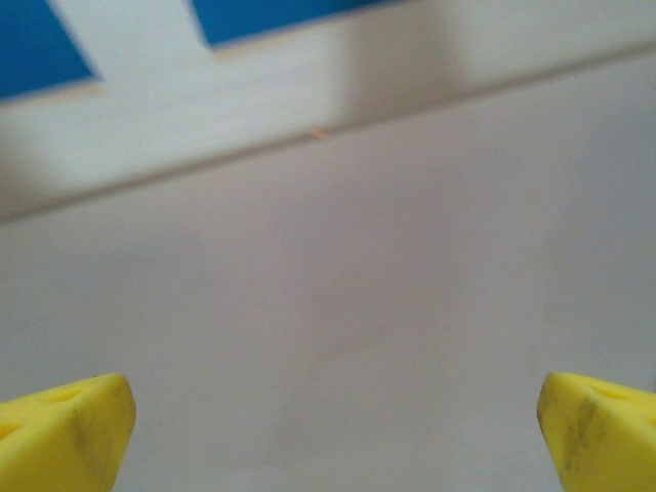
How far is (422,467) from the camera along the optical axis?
26.6 cm

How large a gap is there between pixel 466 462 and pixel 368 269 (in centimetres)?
17.5

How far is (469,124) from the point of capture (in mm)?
493

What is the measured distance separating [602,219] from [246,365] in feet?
1.136

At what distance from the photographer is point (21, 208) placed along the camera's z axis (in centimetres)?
54.2

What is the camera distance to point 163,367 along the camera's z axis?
0.346m

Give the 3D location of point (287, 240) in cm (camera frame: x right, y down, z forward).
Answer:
(-4.2, -0.5, 41.9)

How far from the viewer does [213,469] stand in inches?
11.26

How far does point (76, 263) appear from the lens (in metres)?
0.448

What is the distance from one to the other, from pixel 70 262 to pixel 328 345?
1.052 feet

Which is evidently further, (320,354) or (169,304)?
(169,304)

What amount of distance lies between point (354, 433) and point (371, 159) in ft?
1.008

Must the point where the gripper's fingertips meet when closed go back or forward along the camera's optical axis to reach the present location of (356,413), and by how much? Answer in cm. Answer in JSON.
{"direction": "forward", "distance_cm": 20.2}

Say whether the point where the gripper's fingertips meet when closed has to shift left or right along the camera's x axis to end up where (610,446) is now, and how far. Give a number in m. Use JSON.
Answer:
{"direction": "right", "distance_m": 0.049}

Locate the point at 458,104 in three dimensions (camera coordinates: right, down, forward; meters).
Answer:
(0.170, -0.184, 0.524)

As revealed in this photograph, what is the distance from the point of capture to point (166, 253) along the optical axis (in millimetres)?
435

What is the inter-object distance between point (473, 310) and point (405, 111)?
1.021 ft

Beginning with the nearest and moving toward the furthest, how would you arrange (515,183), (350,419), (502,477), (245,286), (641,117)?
(502,477)
(350,419)
(245,286)
(515,183)
(641,117)

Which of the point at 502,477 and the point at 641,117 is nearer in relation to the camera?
the point at 502,477

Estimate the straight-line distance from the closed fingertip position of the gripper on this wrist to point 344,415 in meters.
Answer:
0.222

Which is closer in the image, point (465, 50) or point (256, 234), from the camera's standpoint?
point (256, 234)

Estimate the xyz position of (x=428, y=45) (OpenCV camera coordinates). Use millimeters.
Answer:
(123, -244, 489)

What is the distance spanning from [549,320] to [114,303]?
39.9 cm

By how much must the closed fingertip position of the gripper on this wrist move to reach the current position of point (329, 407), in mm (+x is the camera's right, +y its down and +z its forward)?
(-1, 87, 208)

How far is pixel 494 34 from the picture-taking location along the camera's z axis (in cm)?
49.4

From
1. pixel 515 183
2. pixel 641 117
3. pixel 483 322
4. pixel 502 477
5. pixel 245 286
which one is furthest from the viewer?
pixel 641 117

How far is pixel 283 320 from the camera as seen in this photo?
357 millimetres
